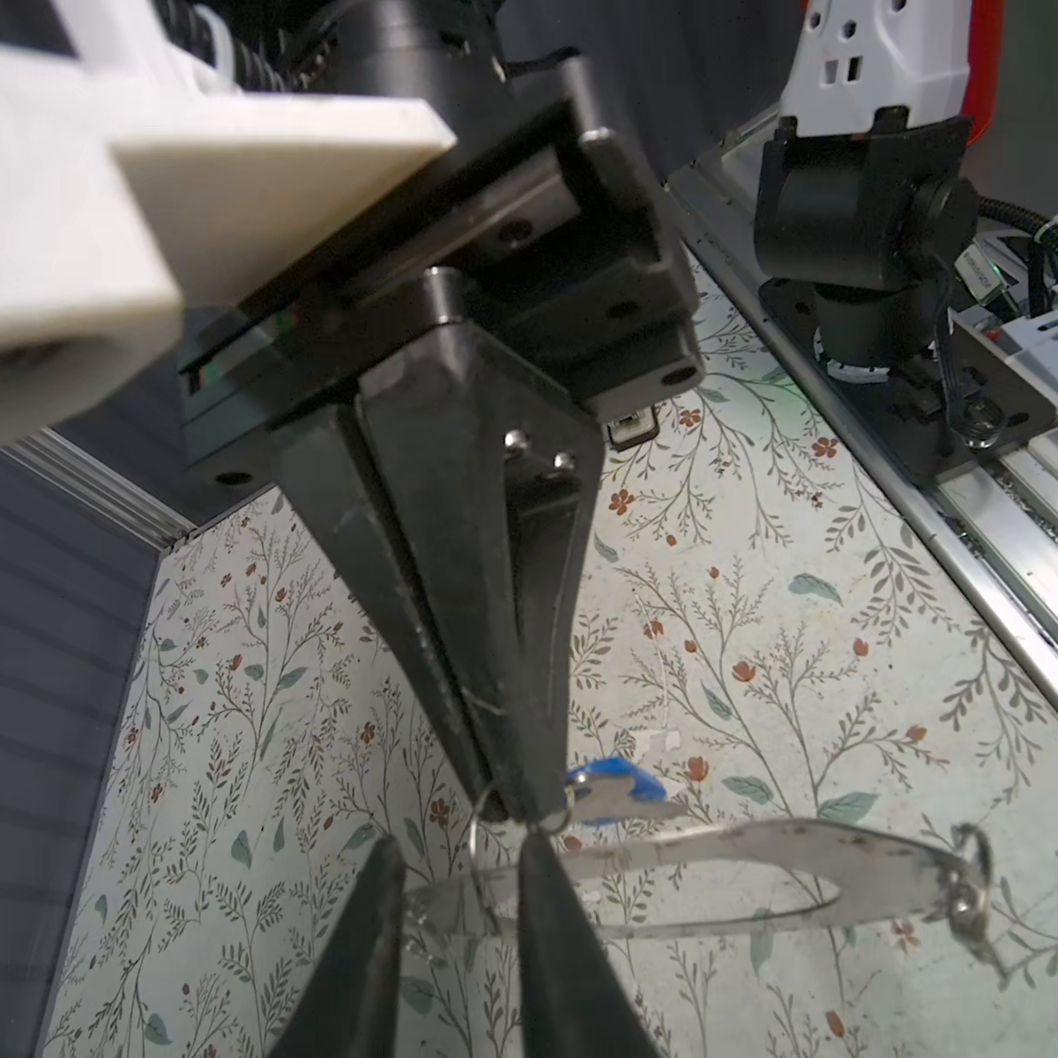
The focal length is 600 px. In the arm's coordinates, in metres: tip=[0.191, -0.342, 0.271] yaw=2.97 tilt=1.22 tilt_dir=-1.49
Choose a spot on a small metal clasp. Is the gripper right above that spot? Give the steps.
Small metal clasp: pixel (973, 884)
Where the gripper would land: (777, 975)
Offset right in the picture ≈ 0.082 m
Offset up in the picture ≈ 0.023 m
Picture right, in the arm's axes = (cos(yaw), sin(yaw)) = (cos(2.97), sin(2.97)) = (-0.985, 0.171)
Picture up, in the arm's axes = (-sin(yaw), cos(yaw)) = (-0.171, -0.985)
Move = offset right × picture right + offset up × picture up = 0.082 × (-0.985, 0.171) + 0.023 × (-0.171, -0.985) = (-0.085, -0.009) m
Goal = tip + move = (0.191, -0.342) + (-0.085, -0.009) = (0.106, -0.351) m
Distance to move = √((-0.085)² + (-0.009)²) = 0.085 m
Lined up (within 0.02 m)? 0.085 ≥ 0.02, so no
